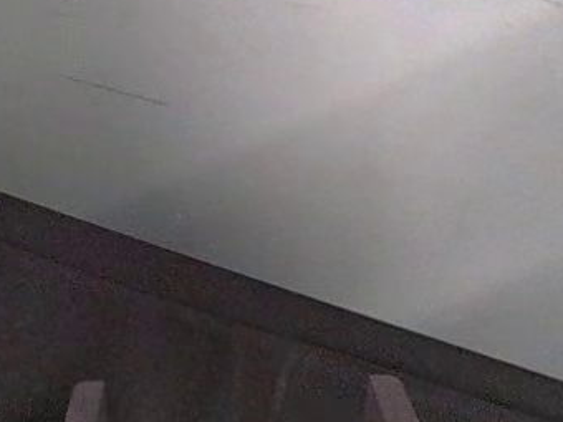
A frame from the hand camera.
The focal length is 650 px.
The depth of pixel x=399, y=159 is 64.1 centimetres.
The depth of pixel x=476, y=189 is 64.5 centimetres.
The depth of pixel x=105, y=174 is 70.2 centimetres.
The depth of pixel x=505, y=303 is 70.6 centimetres.
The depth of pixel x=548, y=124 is 60.2 centimetres.
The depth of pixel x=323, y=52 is 59.8 centimetres.
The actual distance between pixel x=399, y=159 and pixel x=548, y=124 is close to 13.0 centimetres.
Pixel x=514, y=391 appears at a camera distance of 34.6 centimetres.
